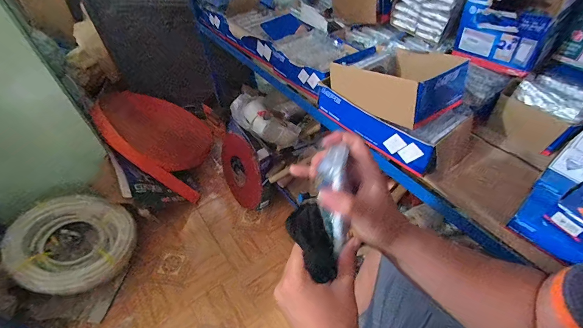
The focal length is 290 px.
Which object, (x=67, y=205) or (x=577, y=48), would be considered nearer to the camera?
(x=577, y=48)

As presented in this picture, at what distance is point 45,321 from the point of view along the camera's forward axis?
1.063 m

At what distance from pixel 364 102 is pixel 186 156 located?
3.750 feet

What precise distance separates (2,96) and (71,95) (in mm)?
208

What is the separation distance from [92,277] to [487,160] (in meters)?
1.289

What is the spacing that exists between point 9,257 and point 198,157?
0.805m

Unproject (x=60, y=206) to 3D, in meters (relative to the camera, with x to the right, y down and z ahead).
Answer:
(-0.940, 0.173, 1.172)

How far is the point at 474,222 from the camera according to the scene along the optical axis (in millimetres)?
499

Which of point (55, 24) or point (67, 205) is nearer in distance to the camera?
point (67, 205)

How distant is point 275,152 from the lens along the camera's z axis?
120.6 centimetres

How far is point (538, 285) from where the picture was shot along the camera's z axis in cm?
35.3

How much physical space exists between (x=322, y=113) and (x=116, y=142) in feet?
3.337

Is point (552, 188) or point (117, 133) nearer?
point (552, 188)

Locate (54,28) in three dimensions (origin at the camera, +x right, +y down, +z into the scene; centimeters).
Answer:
(-133.4, -75.9, 162.3)

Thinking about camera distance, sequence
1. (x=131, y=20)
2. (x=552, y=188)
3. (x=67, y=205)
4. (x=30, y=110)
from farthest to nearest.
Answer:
(x=131, y=20) > (x=67, y=205) > (x=30, y=110) > (x=552, y=188)

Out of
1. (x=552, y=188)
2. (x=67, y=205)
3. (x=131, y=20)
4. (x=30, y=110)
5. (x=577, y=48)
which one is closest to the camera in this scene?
(x=552, y=188)

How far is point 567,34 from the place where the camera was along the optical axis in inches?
22.40

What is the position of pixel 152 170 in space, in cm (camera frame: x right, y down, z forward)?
(-64.8, 2.9, 134.8)

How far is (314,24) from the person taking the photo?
0.845 metres

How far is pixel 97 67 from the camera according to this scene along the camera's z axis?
1628 mm

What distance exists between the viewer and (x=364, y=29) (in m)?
0.836

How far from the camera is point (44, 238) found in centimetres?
114.1

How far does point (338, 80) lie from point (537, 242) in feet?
1.431
